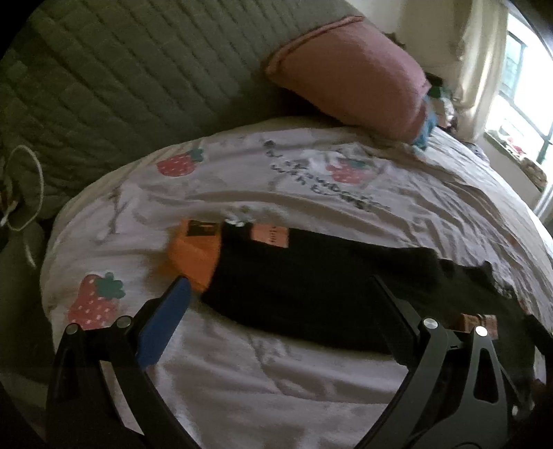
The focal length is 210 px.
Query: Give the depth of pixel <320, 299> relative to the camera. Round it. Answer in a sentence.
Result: Pixel <320, 299> appears at a camera distance of 8 in.
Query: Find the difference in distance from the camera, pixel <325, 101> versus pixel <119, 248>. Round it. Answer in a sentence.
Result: Compared with pixel <119, 248>, pixel <325, 101> is farther from the lens by 12 in.
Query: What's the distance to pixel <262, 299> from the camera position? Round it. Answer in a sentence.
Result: Measured from the camera, pixel <262, 299> is 7 in away.
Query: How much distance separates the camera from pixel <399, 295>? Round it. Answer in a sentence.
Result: Along the camera's viewing axis, pixel <399, 295> is 8 in out.
